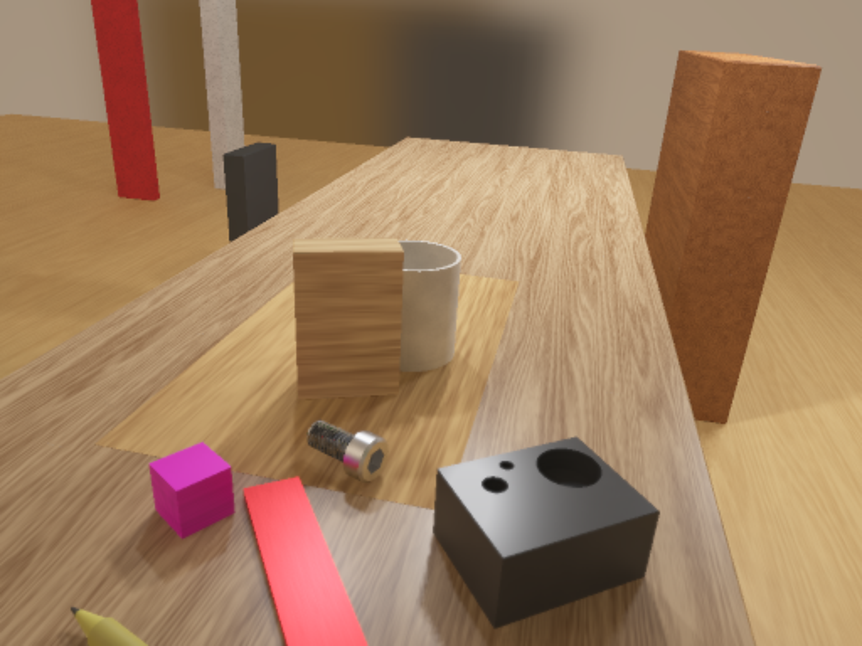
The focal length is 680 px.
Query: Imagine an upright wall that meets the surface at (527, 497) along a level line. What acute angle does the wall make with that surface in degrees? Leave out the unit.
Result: 90
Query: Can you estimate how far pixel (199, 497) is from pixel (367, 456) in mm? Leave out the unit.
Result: 102
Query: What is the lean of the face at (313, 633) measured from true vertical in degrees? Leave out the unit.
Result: 90
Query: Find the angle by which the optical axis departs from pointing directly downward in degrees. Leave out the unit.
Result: 66
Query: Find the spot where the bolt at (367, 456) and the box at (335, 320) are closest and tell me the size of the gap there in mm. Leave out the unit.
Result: 64
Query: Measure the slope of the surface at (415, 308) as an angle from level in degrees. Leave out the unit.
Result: 90
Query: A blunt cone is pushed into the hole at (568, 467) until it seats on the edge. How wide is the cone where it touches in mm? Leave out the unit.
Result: 38
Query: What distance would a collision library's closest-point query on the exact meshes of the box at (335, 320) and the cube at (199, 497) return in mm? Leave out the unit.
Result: 116
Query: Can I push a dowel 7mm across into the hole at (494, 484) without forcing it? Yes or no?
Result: yes
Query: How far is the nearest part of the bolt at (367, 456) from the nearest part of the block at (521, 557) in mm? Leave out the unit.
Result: 57
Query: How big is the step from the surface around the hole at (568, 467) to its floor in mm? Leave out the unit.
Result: 15
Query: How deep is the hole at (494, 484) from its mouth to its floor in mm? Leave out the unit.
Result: 10
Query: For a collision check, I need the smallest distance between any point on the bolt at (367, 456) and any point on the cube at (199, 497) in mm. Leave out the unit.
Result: 64
